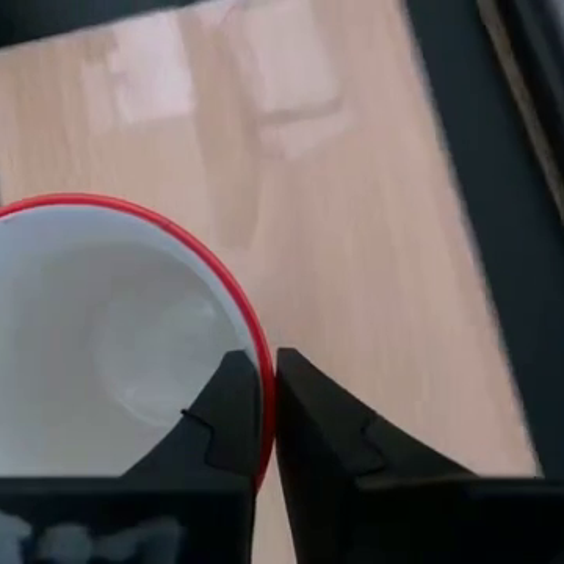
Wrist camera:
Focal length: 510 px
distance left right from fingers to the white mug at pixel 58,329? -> Left: 2.0 in
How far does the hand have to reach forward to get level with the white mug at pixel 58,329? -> 1.1 in
